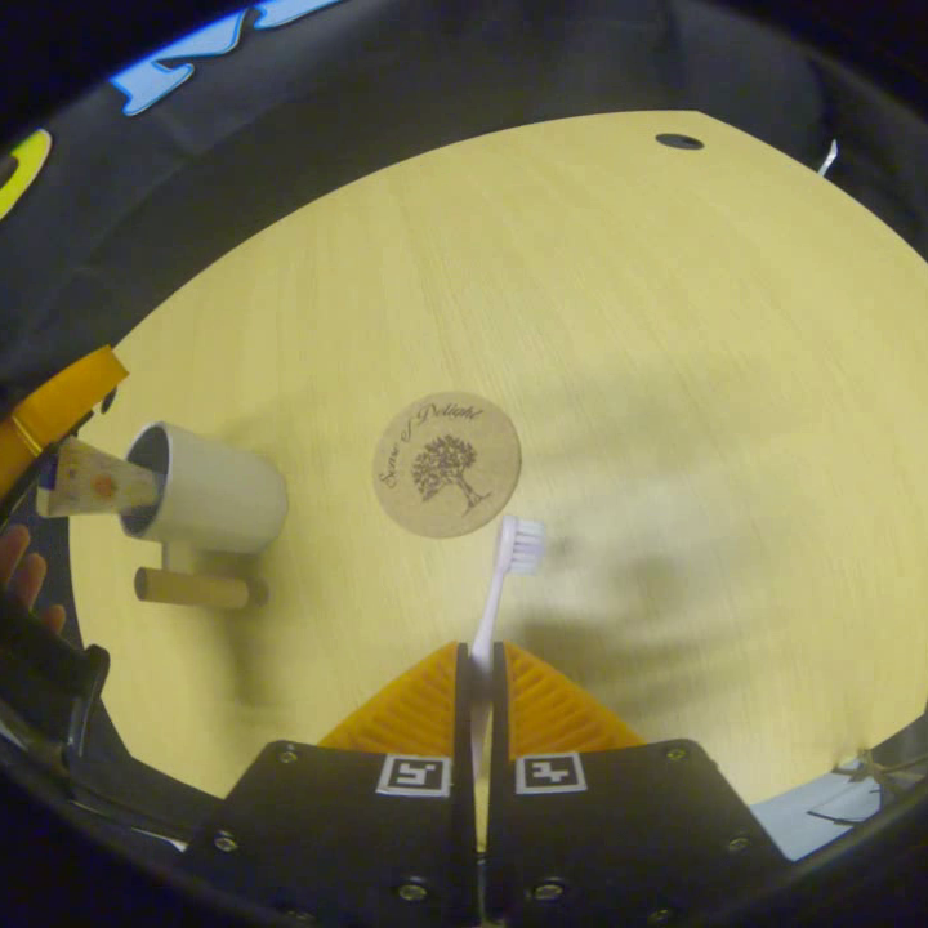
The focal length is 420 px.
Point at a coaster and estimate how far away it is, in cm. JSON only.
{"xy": [450, 449], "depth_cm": 23.8}
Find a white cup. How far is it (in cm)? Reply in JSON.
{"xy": [221, 511], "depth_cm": 21.2}
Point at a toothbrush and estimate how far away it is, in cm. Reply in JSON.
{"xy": [518, 556], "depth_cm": 15.0}
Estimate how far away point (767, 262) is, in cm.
20.5
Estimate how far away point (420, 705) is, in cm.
10.3
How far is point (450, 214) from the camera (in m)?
0.314
